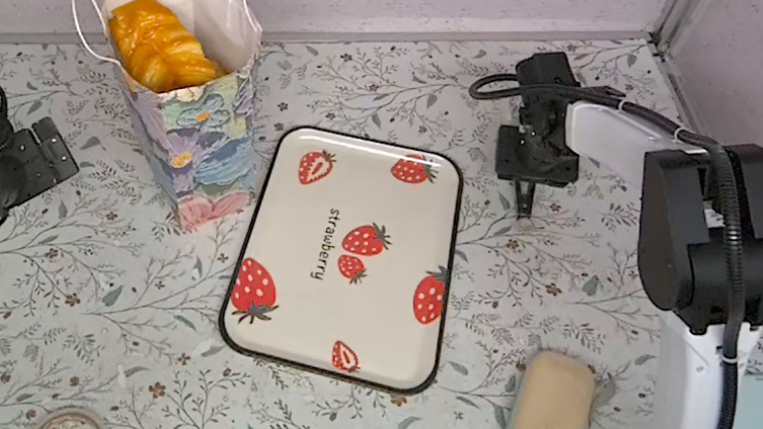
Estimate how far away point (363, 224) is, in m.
1.01
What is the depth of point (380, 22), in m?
1.27
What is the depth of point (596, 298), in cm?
95.3
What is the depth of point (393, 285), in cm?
96.3
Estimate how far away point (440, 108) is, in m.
1.15
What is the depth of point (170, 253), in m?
0.99
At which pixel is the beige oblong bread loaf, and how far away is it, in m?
(551, 405), 0.838 m
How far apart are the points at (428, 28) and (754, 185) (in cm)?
72.9
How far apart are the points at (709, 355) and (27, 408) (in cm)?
70.2
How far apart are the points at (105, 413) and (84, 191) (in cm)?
31.2
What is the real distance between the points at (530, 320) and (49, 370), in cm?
58.9
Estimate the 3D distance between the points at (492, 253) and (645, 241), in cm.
38.2
